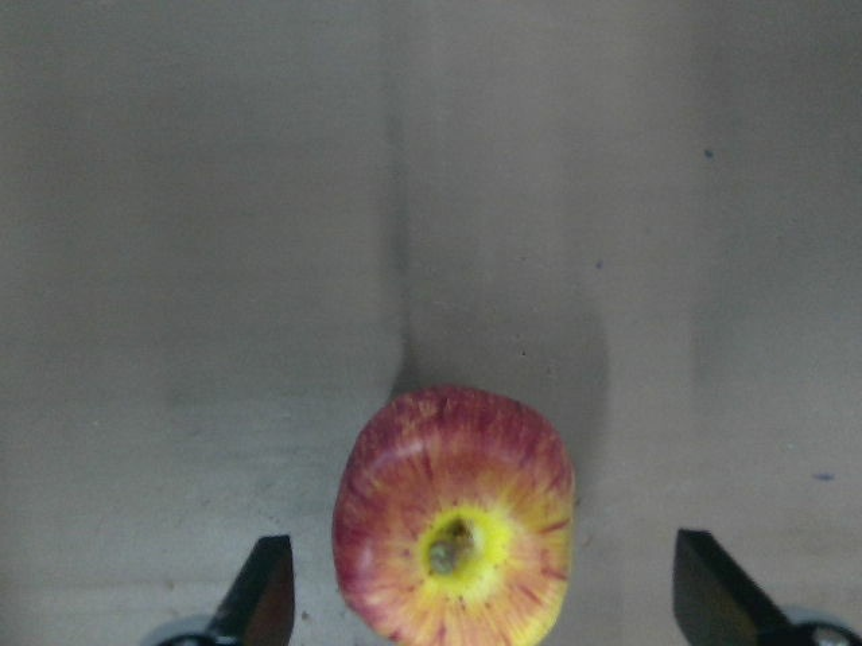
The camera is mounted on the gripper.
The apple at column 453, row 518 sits 2 cm from the gripper's fingertips.
